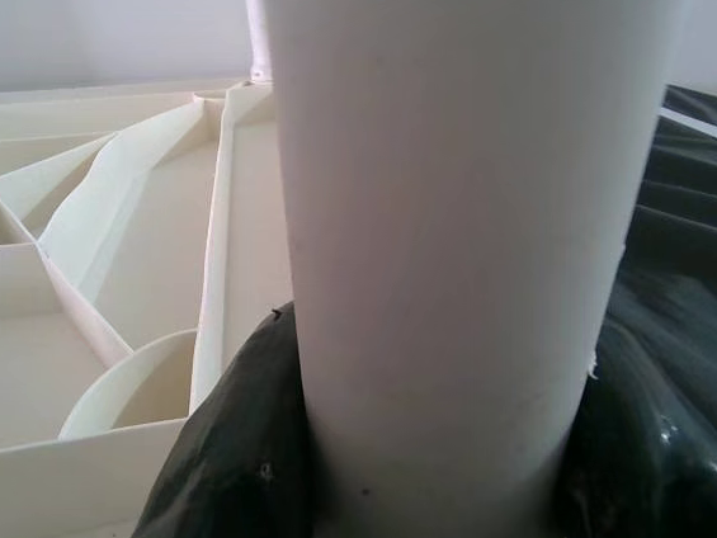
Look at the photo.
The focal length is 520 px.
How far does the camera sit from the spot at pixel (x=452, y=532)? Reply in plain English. Seen from the camera, the spot at pixel (x=452, y=532) lies at a depth of 6.2 centimetres.
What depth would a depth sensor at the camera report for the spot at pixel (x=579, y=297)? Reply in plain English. The depth of the spot at pixel (x=579, y=297) is 5.4 centimetres.
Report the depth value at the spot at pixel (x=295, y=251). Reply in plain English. The camera's distance to the spot at pixel (x=295, y=251) comes out to 5.9 centimetres.
